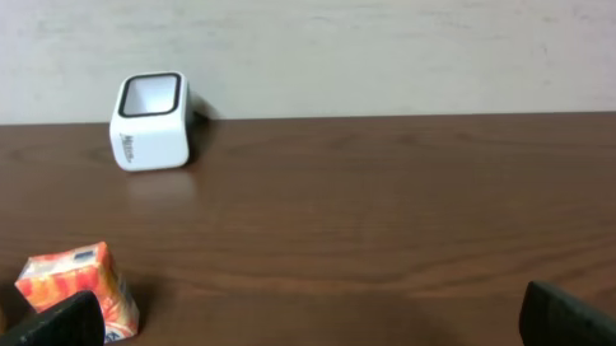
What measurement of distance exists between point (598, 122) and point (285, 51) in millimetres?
437

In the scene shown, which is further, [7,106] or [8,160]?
[7,106]

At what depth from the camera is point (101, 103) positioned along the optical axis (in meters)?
0.633

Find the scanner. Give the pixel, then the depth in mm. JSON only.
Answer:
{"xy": [150, 121], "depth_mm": 464}

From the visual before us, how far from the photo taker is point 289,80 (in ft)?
1.950

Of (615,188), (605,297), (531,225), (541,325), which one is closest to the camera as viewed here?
(541,325)

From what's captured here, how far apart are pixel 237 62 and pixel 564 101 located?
1.540 ft

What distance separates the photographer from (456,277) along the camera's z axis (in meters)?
0.330

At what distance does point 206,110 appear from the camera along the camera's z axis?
62.5 centimetres

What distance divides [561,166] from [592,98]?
18.9 centimetres

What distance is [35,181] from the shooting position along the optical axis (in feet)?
1.619

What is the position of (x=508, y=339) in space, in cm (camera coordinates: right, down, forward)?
(13.6, 11.3, 27.9)

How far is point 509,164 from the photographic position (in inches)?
18.76

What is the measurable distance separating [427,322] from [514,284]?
0.271ft

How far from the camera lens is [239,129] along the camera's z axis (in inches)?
23.48

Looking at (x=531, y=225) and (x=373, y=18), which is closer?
(x=531, y=225)

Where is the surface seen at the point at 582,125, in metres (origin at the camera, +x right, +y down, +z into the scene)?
(0.371, -0.065, 0.556)

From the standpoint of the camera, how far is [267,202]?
43.2 cm
